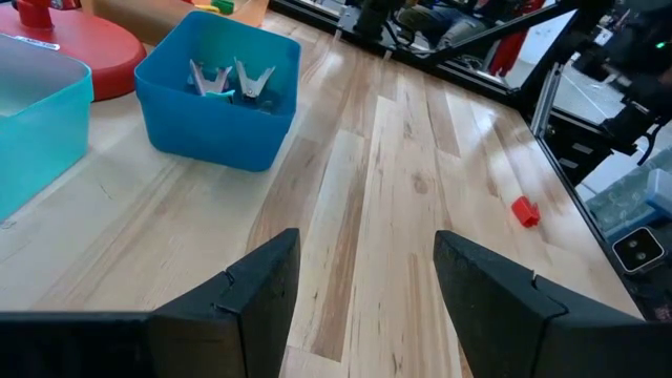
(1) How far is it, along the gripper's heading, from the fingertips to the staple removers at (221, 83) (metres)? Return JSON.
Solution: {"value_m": 0.299}
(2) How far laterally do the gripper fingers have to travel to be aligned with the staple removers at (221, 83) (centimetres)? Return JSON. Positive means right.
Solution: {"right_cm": -14.2}
